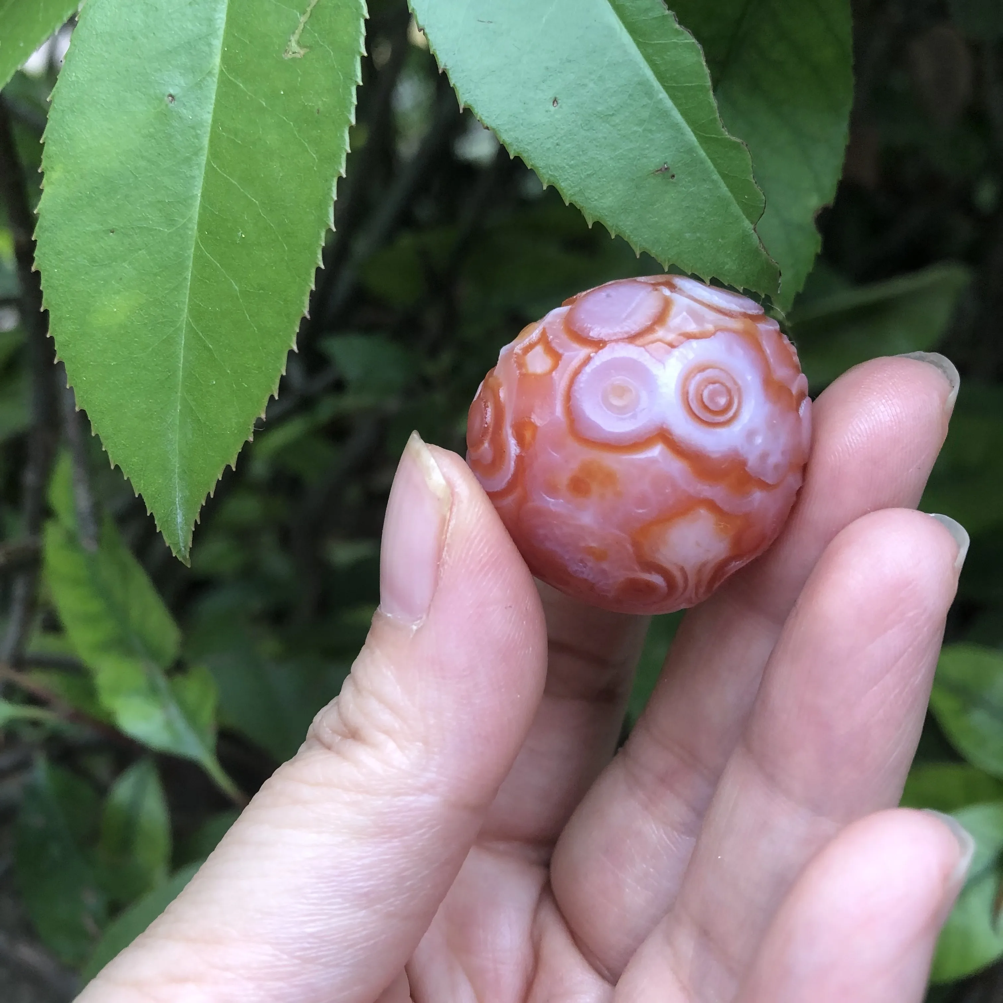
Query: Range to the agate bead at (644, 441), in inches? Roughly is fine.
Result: 5 in
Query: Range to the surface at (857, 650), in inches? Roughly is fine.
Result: 5 in
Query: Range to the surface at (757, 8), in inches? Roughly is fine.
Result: 5 in
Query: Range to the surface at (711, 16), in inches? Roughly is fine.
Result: 5 in
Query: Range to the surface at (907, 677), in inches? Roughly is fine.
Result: 5 in
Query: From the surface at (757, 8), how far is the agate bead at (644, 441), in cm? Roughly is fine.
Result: 4 cm
